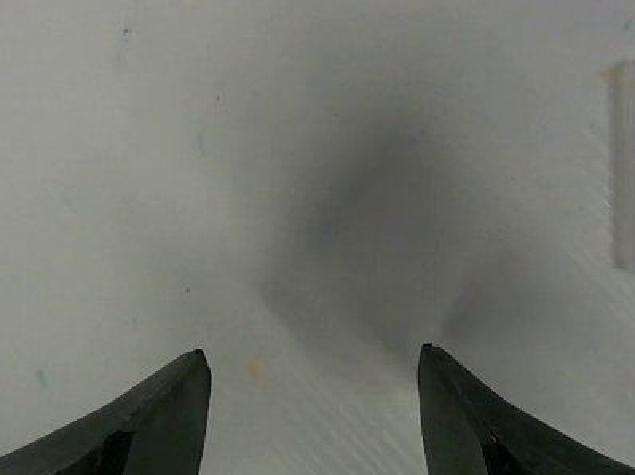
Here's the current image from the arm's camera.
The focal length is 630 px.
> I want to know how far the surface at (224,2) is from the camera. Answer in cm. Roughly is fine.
~17 centimeters
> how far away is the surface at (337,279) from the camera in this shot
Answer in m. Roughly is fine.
~0.17 meters
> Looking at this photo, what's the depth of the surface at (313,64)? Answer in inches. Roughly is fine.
~6 inches
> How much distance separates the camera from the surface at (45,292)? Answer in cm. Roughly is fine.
~21 centimeters
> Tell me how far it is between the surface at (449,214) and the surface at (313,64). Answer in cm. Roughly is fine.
~5 centimeters
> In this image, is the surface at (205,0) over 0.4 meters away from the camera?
nope
